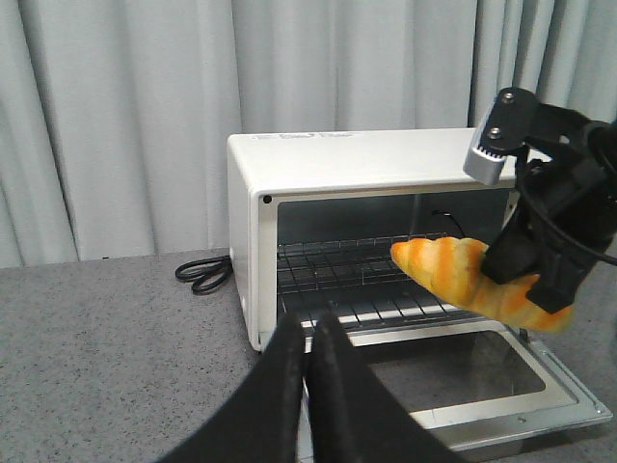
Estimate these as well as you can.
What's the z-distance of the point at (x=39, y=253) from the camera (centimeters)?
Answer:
Estimated at 67.8 cm.
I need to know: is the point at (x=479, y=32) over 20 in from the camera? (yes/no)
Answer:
yes
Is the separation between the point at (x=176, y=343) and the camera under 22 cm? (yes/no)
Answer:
no
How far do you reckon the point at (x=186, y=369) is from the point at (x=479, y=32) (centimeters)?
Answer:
My estimate is 64.1 cm.
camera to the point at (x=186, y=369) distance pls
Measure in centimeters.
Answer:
About 49.1 cm from the camera.
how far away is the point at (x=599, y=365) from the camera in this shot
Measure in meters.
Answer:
It's about 0.502 m away.
